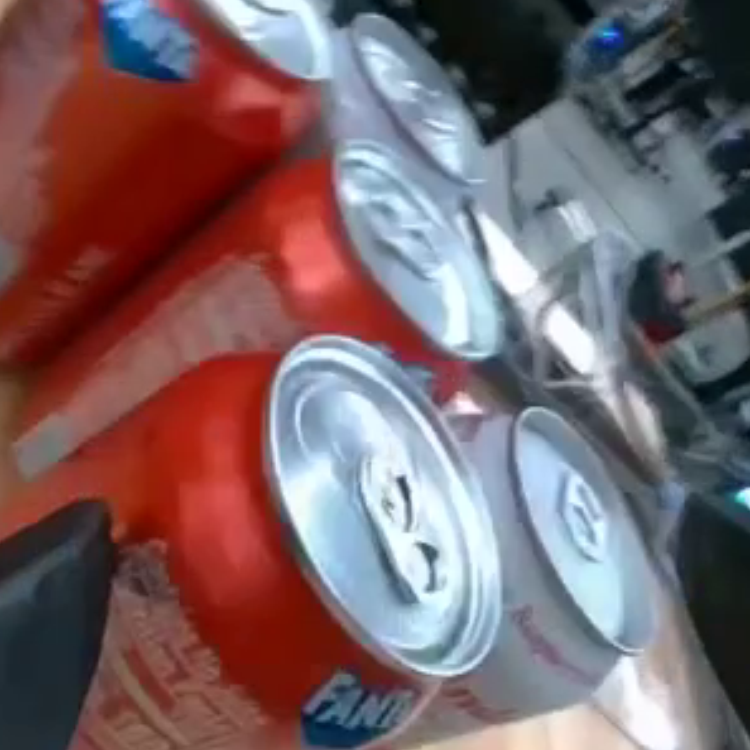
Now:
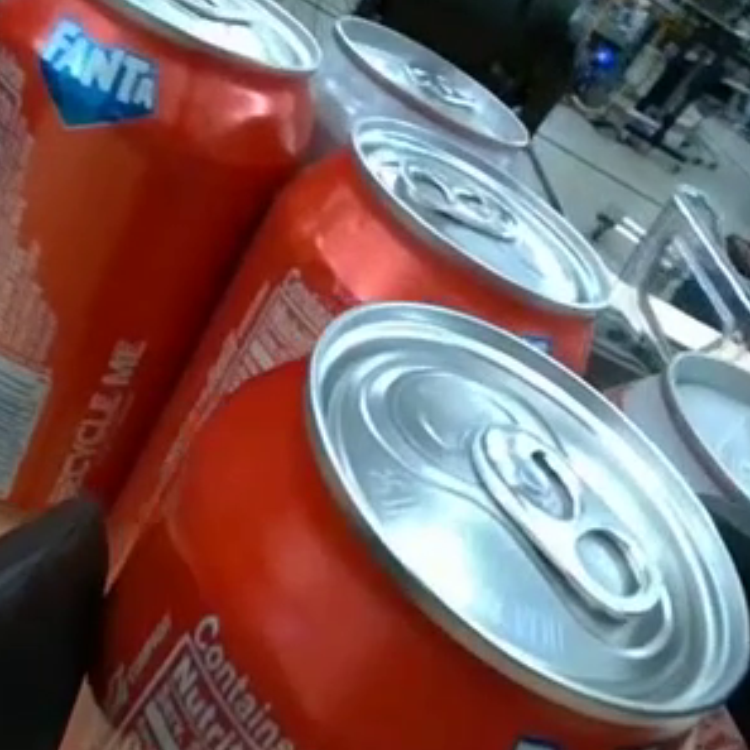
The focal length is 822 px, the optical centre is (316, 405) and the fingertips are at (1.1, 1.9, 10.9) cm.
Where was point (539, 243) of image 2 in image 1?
[455, 285]
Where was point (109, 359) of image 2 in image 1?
[78, 258]
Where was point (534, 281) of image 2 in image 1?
[439, 322]
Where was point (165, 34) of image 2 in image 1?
[213, 20]
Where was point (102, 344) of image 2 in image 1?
[75, 244]
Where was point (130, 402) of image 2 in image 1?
[80, 296]
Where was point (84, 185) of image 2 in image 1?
[105, 117]
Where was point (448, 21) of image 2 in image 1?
[463, 12]
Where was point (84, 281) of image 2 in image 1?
[78, 190]
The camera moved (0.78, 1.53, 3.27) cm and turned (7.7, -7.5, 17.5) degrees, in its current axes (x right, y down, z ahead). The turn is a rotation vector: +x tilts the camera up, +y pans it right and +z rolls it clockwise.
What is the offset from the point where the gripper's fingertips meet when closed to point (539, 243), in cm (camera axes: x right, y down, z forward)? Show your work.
In image 1: (455, 285)
Lens distortion: small
With the camera's turn undone = (455, 285) rotated by (-7.7, 7.5, -17.5) degrees = (538, 340)
Disparity in y = 340 - 243 = 97 px
Pixels from centre = 340 - 405 = -65 px
Depth = (focal length * move down - pixels from centre * move ahead) / disparity = (822 * 1.53 - (-65) * 3.27) / 97 = (1257.66 - (-212.55)) / 97 = 1470.21 / 97 = 15.2 cm
Right of the camera = (x - centre x) * depth / focal length = (539 - 316) * 15.2 / 822 = 4.1 cm
Down from the camera = (y - centre y) * depth / focal length = (243 - 405) * 15.2 / 822 = -3.0 cm
From the fingertips = (right, down, depth) - fingertips = (4.1, -3.0, 15.2) - (1.1, 1.9, 10.9) = (3.0, -4.9, 4.3) cm
Between the fingers? no
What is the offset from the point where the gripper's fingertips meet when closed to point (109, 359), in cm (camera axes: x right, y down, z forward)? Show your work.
In image 1: (78, 258)
Lens distortion: small
With the camera's turn undone = (78, 258) rotated by (-7.7, 7.5, -17.5) degrees = (176, 430)
Disparity in y = 430 - 359 = 71 px
Pixels from centre = 430 - 405 = 25 px
Depth = (focal length * move down - pixels from centre * move ahead) / disparity = (822 * 1.53 - 25 * 3.27) / 71 = (1257.66 - 81.75) / 71 = 1175.91 / 71 = 16.6 cm
Right of the camera = (x - centre x) * depth / focal length = (109 - 316) * 16.6 / 822 = -4.2 cm
Down from the camera = (y - centre y) * depth / focal length = (359 - 405) * 16.6 / 822 = -0.9 cm
From the fingertips = (right, down, depth) - fingertips = (-4.2, -0.9, 16.6) - (1.1, 1.9, 10.9) = (-5.3, -2.8, 5.7) cm
Between the fingers? no
